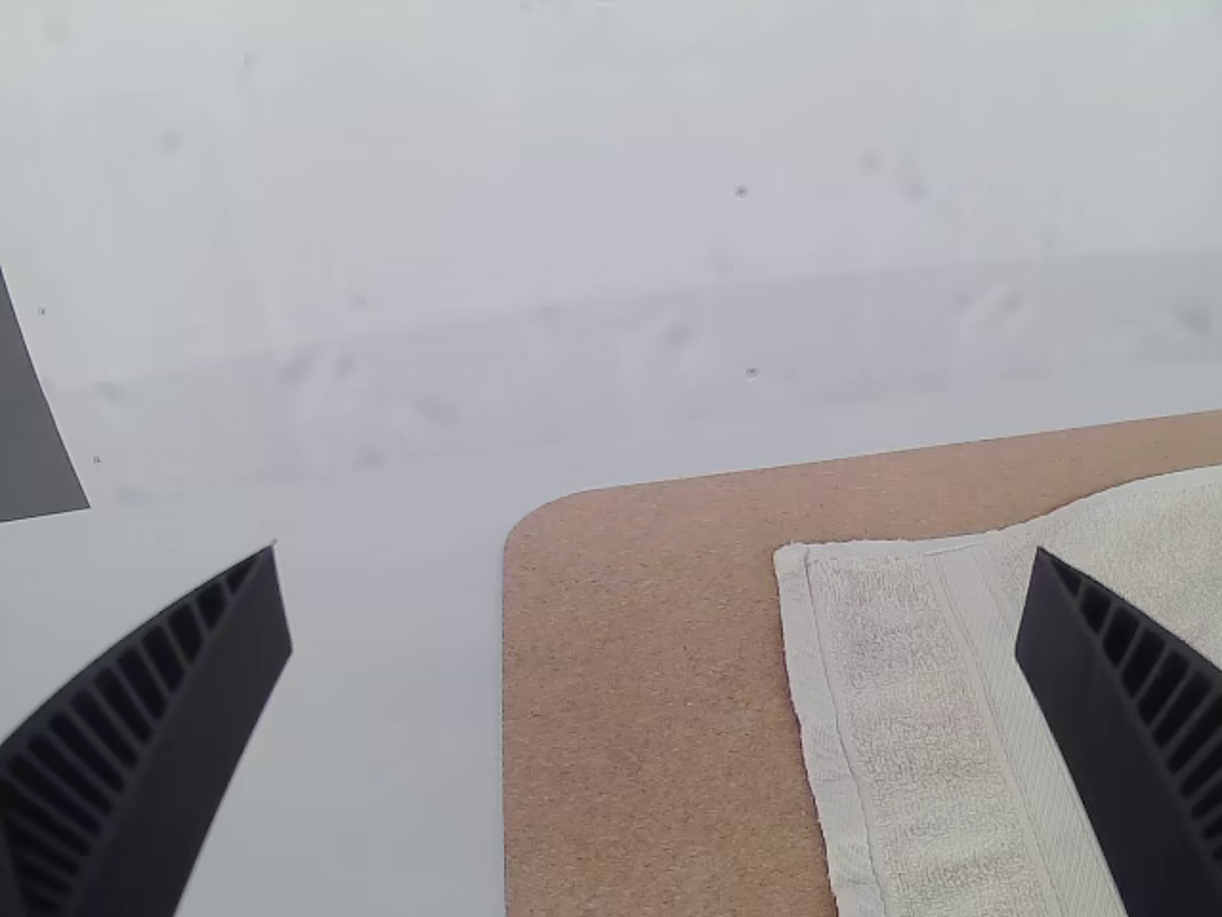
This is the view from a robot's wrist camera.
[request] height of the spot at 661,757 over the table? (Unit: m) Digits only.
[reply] 0.000
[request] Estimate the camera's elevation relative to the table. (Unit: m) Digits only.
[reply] 0.281
